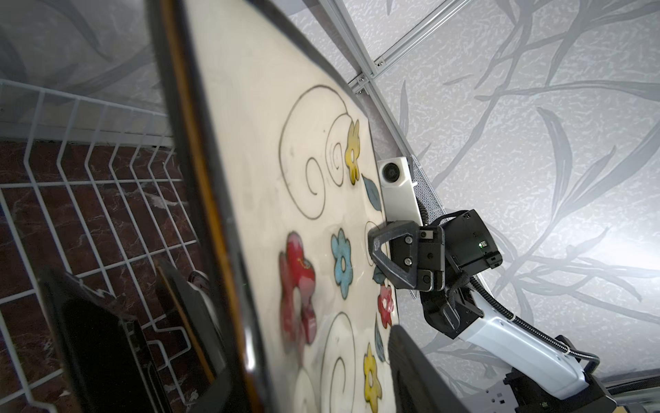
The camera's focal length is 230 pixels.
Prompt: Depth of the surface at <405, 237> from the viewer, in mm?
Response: 245 mm

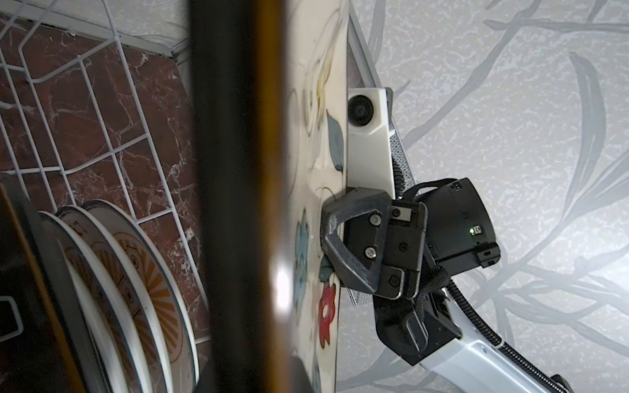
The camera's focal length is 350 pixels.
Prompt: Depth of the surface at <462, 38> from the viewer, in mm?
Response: 700 mm

